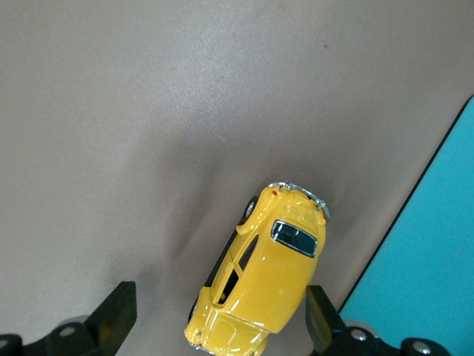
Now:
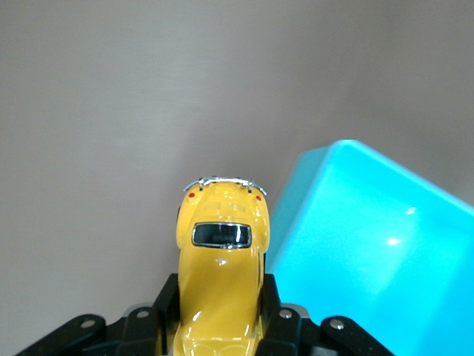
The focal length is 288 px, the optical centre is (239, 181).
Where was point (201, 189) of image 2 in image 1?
moved
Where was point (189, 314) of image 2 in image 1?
moved
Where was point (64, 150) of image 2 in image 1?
[0, 84]
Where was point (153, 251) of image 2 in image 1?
[181, 298]
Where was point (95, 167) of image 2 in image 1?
[65, 122]
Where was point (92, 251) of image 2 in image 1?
[63, 291]
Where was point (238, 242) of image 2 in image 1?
moved
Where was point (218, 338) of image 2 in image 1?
moved
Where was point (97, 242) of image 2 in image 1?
[71, 274]
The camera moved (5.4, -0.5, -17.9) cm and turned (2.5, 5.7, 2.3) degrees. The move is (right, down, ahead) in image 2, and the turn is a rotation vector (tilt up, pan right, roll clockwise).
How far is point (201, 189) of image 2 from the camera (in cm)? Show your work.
Same point in image 1: it moved, so can't triangulate
Estimated depth ≈ 14.8 cm
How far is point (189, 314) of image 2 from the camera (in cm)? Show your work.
Same point in image 1: it moved, so can't triangulate
Estimated depth ≈ 12.9 cm
